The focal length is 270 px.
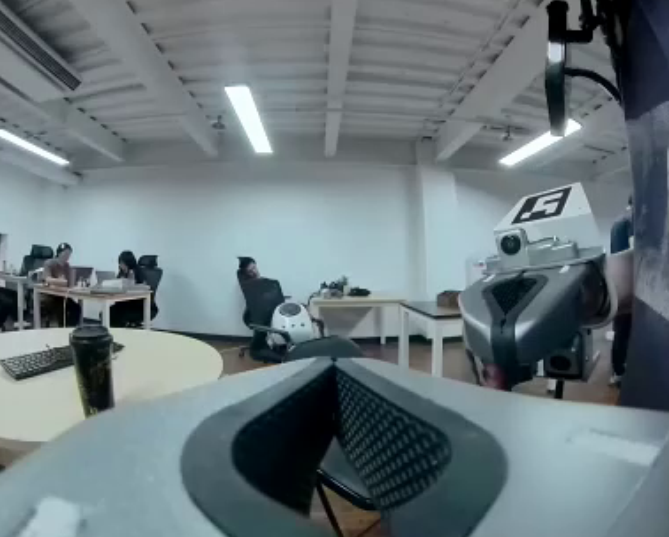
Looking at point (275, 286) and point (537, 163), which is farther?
point (537, 163)

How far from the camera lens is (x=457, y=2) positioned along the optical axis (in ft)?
4.269

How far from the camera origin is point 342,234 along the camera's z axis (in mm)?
3641

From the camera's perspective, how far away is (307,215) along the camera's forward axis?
3.593 m

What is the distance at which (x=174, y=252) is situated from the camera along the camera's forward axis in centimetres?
345.3

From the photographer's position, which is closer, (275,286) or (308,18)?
(308,18)

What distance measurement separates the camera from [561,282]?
0.145m

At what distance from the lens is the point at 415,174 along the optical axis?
370.6 cm

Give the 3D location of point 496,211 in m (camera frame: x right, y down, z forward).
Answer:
(2.532, -0.827, 3.757)

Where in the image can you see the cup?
(89, 369)

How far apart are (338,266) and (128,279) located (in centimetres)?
256.1

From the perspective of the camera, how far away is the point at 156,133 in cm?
315.2

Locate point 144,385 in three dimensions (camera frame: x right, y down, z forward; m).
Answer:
(-0.513, 0.335, 0.624)

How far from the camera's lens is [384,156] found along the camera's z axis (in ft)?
11.961

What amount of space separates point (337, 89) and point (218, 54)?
1.161 metres

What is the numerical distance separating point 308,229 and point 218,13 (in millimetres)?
2664

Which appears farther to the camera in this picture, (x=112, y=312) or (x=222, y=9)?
(x=112, y=312)

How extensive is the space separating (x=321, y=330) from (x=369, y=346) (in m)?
1.576
